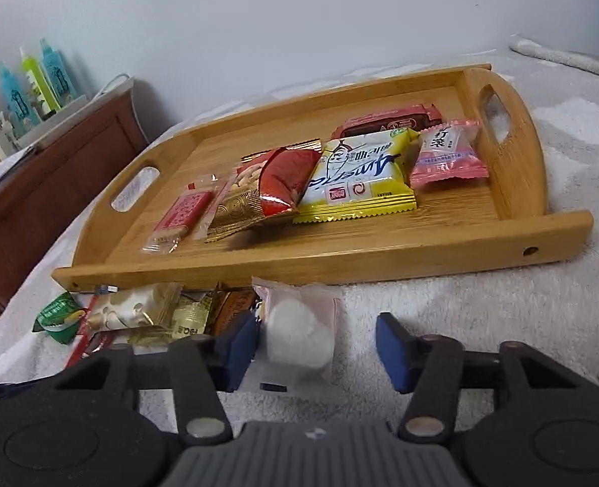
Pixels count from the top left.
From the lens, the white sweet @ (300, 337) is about 13.9 centimetres away.
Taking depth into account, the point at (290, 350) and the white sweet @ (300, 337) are 0.6 centimetres apart.
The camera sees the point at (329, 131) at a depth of 33.5 centimetres.
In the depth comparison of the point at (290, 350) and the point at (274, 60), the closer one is the point at (290, 350).
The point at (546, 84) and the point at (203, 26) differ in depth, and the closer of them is the point at (546, 84).
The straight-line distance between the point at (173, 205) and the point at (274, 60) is 46.5 centimetres.
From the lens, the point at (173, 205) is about 30.9 centimetres away.
